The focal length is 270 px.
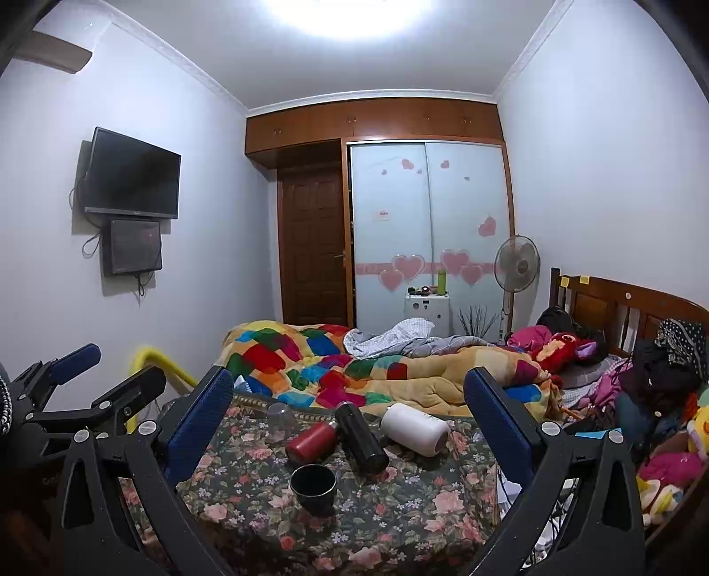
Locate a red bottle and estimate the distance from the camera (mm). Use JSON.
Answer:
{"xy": [311, 439], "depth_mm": 493}

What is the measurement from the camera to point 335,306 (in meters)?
3.119

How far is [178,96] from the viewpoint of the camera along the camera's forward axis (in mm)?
1287

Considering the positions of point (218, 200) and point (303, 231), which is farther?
point (303, 231)

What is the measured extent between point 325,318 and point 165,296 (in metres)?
1.952

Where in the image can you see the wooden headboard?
(619, 305)

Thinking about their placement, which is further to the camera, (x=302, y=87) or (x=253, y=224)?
(x=253, y=224)

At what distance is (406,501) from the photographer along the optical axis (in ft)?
1.203

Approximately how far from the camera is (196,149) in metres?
1.645

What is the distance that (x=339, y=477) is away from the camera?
439 mm

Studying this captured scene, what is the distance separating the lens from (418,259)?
233.5 centimetres

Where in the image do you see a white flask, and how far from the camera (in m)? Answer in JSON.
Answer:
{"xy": [415, 427], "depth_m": 0.481}

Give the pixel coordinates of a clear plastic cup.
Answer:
(279,416)

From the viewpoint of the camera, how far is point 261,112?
225.7 cm

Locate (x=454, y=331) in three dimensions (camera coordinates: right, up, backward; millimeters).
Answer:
(976, -346, -2312)

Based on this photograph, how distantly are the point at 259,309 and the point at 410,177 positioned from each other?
6.612 feet

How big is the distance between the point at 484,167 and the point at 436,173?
477 mm

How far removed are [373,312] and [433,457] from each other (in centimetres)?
200.7

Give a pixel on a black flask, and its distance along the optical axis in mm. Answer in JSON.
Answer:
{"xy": [361, 436], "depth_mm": 488}

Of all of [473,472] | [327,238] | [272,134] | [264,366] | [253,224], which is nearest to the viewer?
[473,472]

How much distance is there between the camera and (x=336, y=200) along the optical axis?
2.959 meters

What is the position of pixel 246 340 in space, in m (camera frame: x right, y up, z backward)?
(-0.436, -0.205, -1.132)
